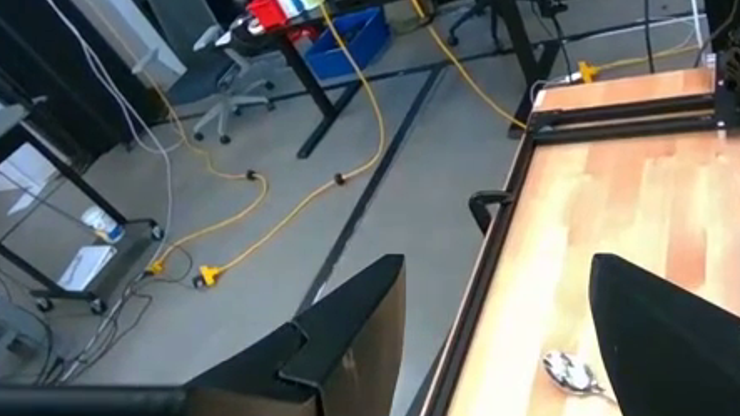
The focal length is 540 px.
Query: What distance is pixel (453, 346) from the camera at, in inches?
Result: Its depth is about 28.9 inches.
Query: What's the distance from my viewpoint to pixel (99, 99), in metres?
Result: Around 4.584 metres.
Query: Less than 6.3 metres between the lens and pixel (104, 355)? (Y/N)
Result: Y
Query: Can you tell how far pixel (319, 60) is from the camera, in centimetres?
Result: I'd estimate 378.7 centimetres.
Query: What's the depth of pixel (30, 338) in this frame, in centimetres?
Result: 299.8 centimetres from the camera.
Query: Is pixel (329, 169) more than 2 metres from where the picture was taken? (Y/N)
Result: Y
